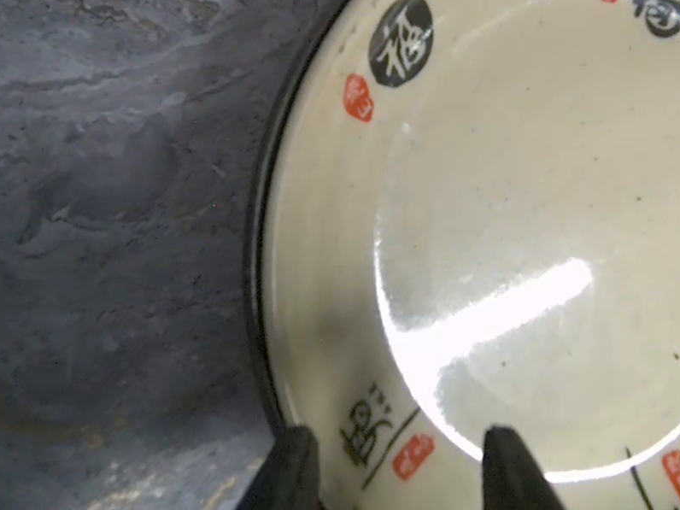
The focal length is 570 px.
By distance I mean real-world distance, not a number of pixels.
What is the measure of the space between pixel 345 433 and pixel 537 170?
0.069 m

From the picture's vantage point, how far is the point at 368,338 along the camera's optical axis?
13.0 centimetres

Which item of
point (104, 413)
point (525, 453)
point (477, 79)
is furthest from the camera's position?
point (104, 413)

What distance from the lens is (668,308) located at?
0.145m

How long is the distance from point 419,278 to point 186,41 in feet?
0.246

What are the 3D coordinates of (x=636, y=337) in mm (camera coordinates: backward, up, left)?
(-145, -19, -76)

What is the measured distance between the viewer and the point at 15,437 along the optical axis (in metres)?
0.143

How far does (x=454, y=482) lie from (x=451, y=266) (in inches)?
1.70

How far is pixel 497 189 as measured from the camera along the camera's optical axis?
0.133m

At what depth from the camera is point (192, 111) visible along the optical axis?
13.7 centimetres

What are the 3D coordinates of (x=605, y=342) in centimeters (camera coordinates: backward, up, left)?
(-14.4, -2.0, -6.7)

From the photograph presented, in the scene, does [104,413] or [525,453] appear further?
[104,413]

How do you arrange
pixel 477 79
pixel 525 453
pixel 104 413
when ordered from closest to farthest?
pixel 525 453, pixel 477 79, pixel 104 413

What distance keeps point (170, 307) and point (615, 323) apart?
0.109m

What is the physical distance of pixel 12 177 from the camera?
5.27 inches

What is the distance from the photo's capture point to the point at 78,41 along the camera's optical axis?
131 millimetres

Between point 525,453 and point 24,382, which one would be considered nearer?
point 525,453

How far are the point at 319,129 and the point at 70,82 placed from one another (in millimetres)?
63

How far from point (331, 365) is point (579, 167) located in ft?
0.239

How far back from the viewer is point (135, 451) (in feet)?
0.485

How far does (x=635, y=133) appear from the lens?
5.27 inches

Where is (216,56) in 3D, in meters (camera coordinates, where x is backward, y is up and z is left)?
(-0.135, 0.045, 0.029)
